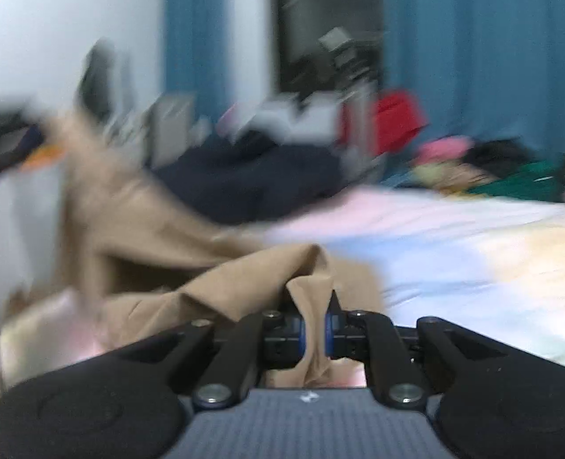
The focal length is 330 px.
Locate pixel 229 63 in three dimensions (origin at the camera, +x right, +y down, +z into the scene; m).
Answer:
(-0.381, -1.118, 2.002)

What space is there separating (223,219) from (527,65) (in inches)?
69.09

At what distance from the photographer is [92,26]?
1.45 meters

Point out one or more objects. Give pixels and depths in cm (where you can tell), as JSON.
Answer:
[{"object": "navy garment", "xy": [253, 181], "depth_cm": 62.5}, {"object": "bed", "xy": [505, 256], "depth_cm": 46.0}, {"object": "tan garment", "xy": [235, 287]}]

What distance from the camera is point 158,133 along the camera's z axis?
1.45 m

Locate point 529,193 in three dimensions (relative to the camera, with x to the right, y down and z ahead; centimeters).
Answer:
(99.5, -14.4, 104.6)

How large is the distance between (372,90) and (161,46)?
1.67 meters

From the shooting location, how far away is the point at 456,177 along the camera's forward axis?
1.28 m

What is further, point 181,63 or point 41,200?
point 181,63

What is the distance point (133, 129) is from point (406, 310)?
1.90 meters

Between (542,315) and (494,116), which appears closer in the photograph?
(542,315)

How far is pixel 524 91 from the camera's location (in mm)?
1292

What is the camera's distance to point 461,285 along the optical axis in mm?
420

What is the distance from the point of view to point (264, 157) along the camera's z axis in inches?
25.72

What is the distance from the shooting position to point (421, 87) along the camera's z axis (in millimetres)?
1491

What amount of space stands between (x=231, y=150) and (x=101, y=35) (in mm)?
1724

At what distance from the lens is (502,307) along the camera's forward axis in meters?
0.36

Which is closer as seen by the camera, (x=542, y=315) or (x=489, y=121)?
(x=542, y=315)
